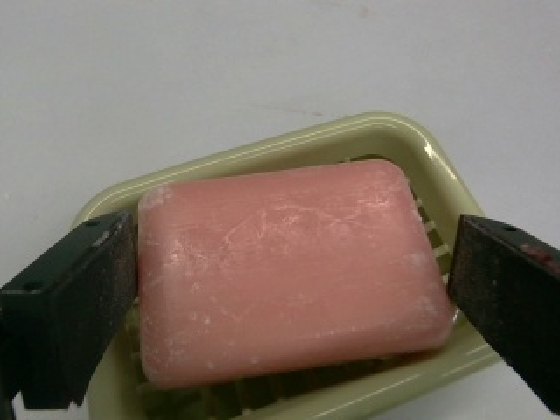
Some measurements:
Let me know the depth of the soap @ (291, 266). Tell me briefly.
=> Around 9.4 centimetres.
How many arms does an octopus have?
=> An octopus has eight arms.
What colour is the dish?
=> Pale olive green
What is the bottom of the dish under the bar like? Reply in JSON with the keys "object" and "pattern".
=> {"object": "dish bottom", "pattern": "slatted grid with openings"}
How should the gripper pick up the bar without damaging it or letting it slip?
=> Grip it gently but firmly by its two opposite ends, then lift it slowly straight up.
